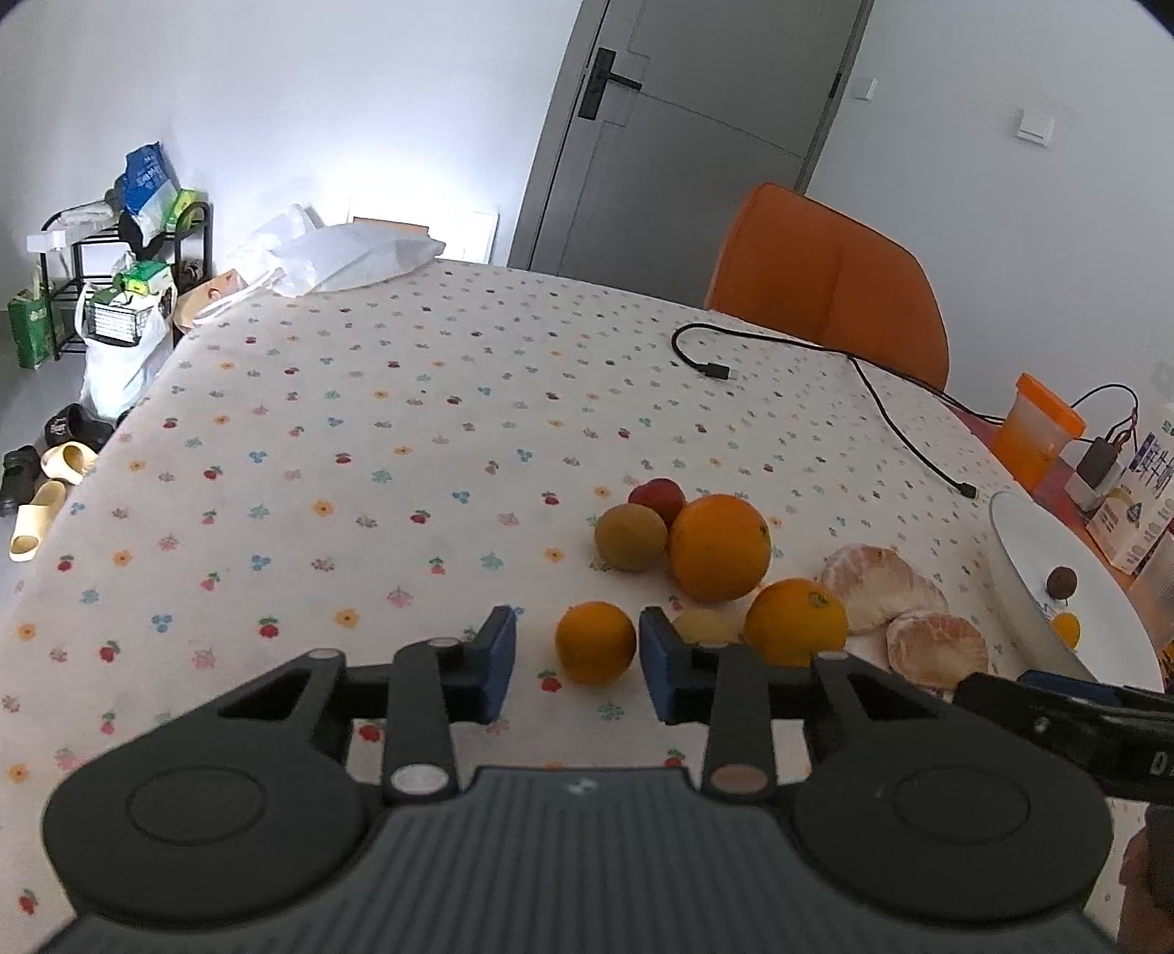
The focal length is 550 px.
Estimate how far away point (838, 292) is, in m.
0.768
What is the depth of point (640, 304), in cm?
48.4
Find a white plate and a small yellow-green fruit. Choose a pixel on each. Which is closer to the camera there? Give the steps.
White plate: pixel (1029, 541), depth ≈ 31.2 cm
Small yellow-green fruit: pixel (629, 534), depth ≈ 20.1 cm
Depths: 20.1 < 31.2
Answer: small yellow-green fruit
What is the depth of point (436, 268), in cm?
42.1
